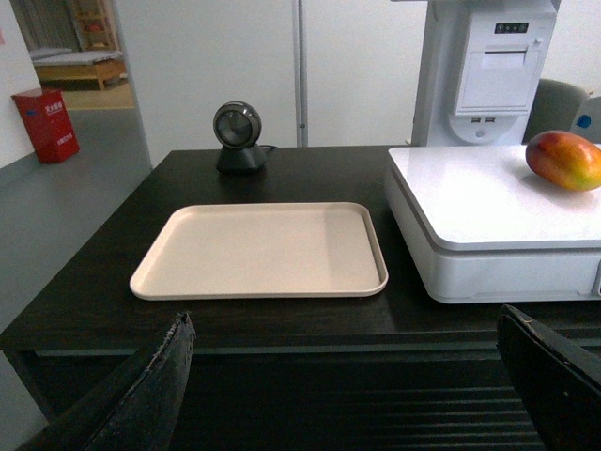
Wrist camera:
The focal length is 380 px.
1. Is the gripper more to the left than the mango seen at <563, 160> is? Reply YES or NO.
YES
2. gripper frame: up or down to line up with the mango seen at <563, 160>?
Move the gripper down.
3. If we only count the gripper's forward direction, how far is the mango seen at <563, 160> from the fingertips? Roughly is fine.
0.33 m along the approach axis.
